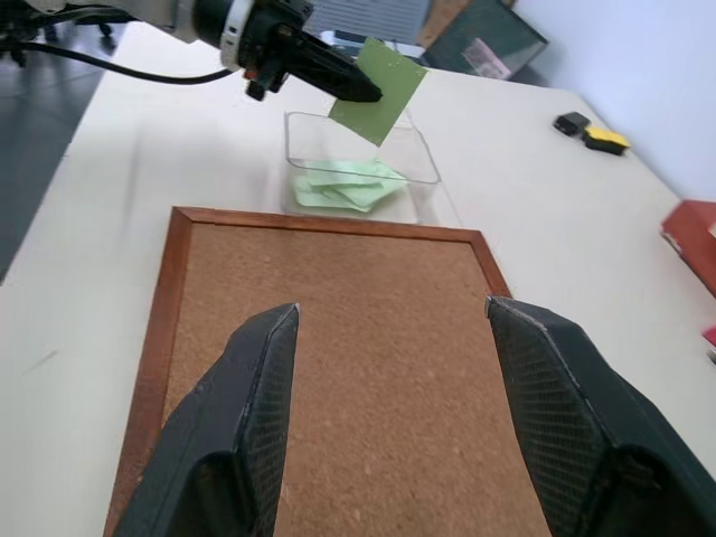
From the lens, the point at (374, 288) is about 36.0 cm away.
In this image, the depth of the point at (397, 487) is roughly 25.6 cm.
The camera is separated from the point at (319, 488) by 24.5 cm.
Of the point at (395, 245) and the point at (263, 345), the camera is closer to the point at (263, 345).
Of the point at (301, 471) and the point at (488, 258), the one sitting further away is the point at (488, 258).
